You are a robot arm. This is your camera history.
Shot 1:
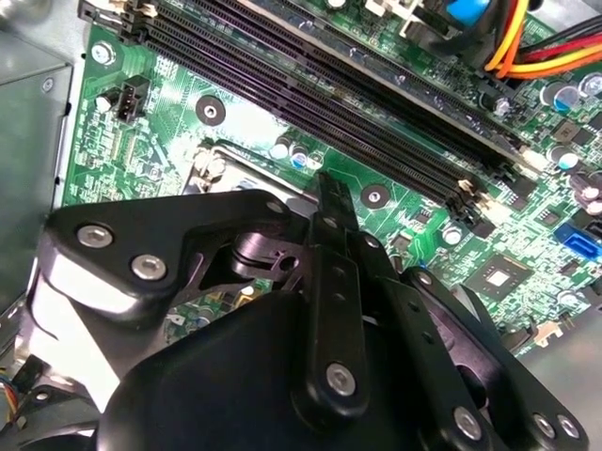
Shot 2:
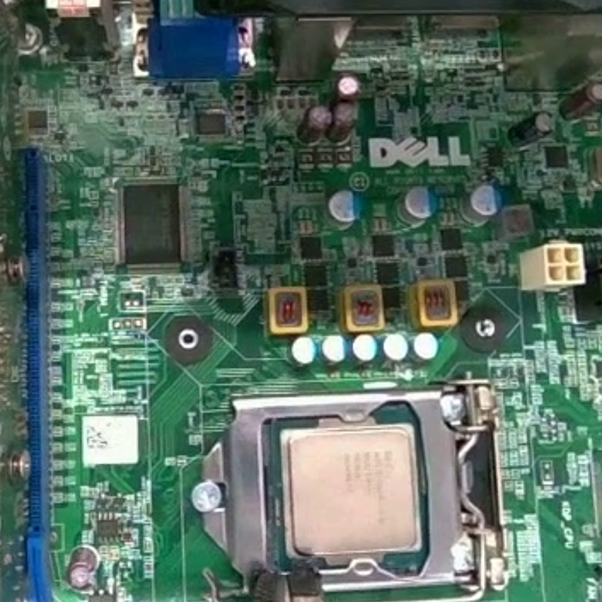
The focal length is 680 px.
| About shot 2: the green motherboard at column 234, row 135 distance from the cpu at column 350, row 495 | 3.7 inches |
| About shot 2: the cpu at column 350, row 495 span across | 1.3 inches |
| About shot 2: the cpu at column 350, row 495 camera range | 6.3 inches |
